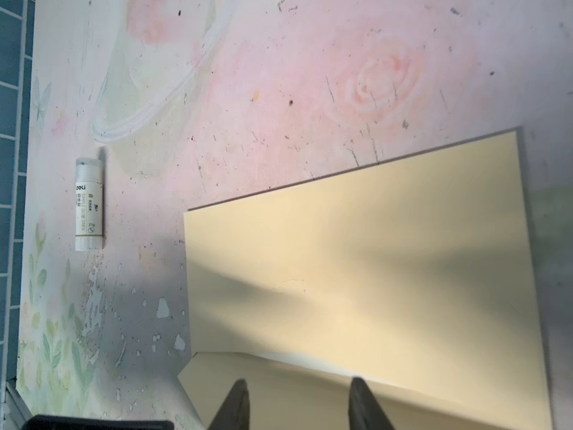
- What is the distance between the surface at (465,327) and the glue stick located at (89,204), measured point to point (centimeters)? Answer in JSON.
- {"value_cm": 36.7}
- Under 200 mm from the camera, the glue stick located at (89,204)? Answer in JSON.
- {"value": false}
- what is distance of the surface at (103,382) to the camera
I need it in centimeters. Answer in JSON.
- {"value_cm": 33.0}
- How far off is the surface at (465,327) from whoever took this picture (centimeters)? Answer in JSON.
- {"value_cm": 12.2}
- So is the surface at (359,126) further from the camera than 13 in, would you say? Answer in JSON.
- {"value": false}
